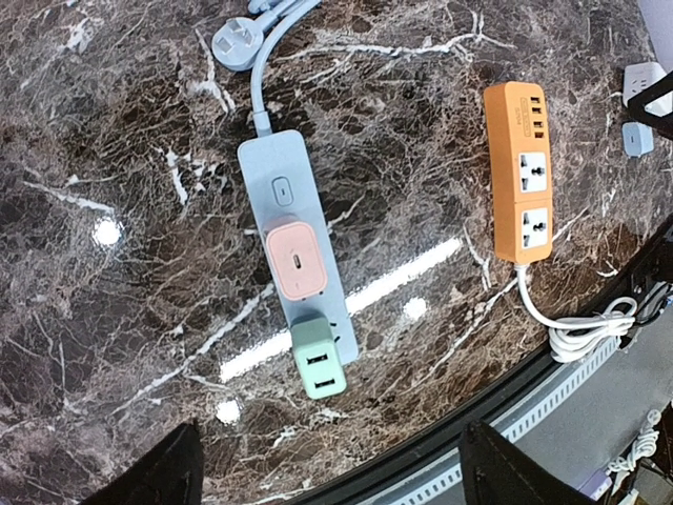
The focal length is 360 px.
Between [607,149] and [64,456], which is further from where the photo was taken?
[607,149]

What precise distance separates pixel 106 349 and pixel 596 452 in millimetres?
774

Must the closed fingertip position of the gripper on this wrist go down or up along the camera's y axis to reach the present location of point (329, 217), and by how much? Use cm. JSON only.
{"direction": "up", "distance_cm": 8.1}

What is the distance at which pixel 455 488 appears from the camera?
37.2 cm

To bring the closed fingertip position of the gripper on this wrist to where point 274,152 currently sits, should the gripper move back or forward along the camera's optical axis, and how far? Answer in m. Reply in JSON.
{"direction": "forward", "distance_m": 0.130}

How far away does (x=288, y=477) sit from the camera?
30.9 cm

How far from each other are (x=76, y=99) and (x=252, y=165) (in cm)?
14.9

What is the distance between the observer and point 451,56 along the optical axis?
0.870 feet

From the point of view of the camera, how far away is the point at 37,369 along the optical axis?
231 mm

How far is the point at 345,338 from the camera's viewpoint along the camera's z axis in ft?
0.855

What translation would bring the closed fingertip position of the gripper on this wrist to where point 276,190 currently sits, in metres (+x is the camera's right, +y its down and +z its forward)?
(-0.035, -0.094, 0.134)

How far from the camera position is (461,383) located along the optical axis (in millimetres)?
334

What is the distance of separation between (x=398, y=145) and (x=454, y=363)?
211 millimetres

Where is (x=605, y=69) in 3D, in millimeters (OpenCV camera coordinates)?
(342, -226, 313)

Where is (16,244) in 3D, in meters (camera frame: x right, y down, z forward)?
(-0.245, -0.007, 0.211)

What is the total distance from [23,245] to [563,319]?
1.749 feet

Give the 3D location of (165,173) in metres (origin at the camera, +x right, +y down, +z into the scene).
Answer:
(-0.114, -0.057, 0.233)

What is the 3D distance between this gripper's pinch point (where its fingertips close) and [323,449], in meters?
0.256

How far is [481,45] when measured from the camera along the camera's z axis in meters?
0.270

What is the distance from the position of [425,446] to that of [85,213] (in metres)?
0.387

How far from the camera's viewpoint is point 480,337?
0.328 metres

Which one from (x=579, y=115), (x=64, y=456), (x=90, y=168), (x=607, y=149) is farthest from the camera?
(x=607, y=149)

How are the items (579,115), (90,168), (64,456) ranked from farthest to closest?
1. (579,115)
2. (64,456)
3. (90,168)

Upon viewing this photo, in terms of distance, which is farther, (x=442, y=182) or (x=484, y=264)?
(x=484, y=264)

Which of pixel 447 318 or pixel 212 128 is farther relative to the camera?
pixel 447 318

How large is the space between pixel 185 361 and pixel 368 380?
0.515 ft

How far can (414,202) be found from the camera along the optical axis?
28.3cm
